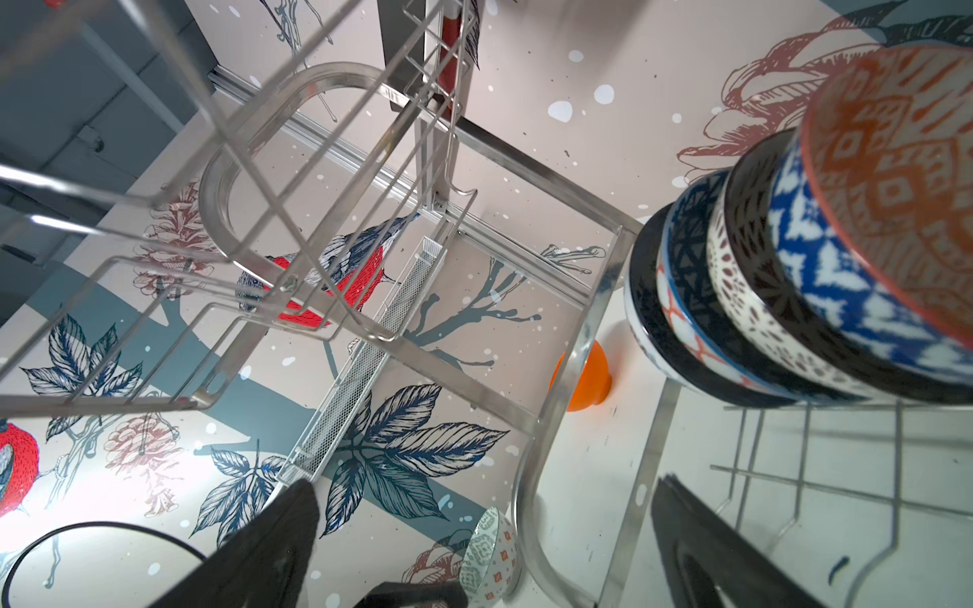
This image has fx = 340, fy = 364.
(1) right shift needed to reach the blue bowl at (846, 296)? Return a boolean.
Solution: true
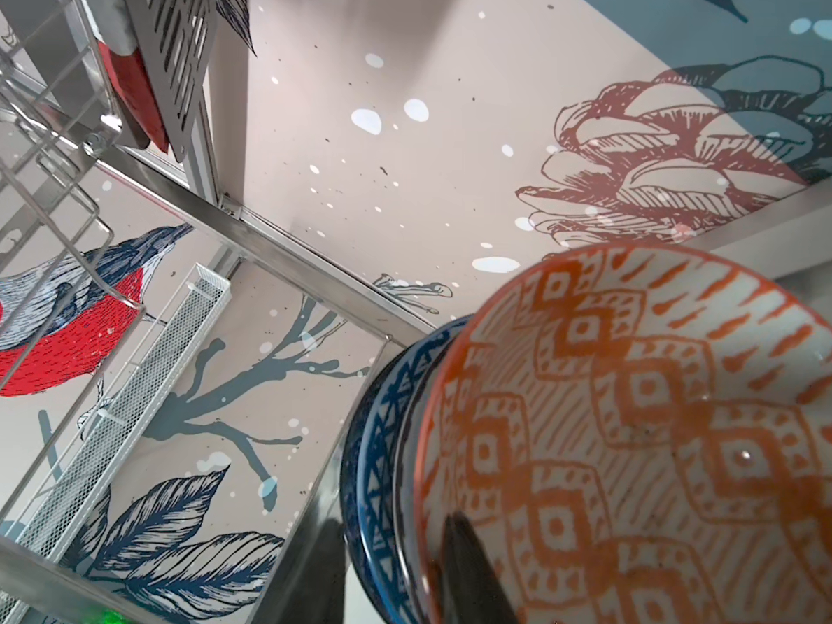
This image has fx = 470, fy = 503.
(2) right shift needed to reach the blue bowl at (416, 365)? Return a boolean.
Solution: true
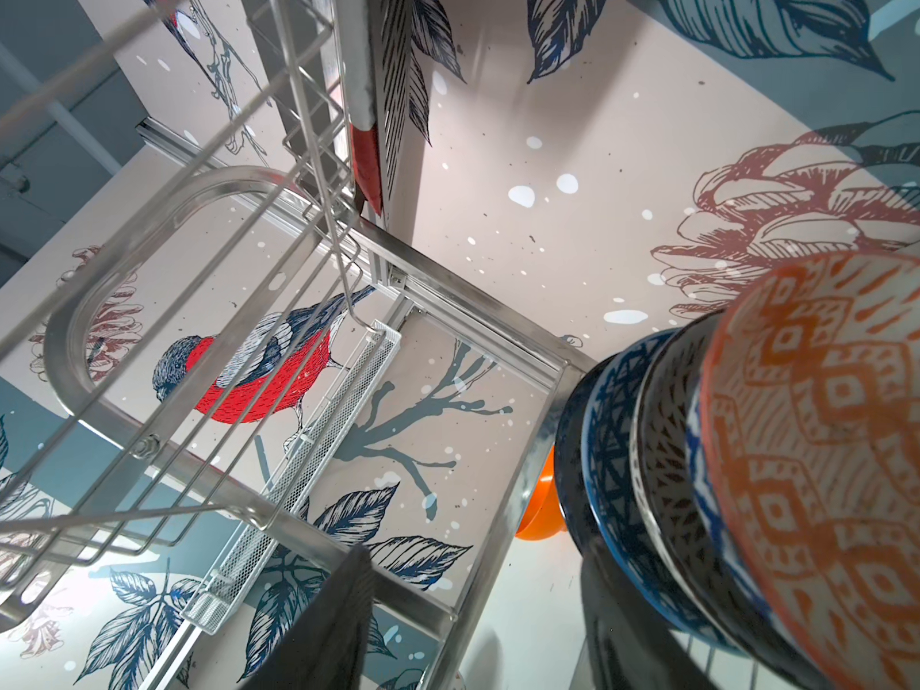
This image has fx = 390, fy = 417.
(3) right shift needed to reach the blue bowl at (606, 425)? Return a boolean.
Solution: true
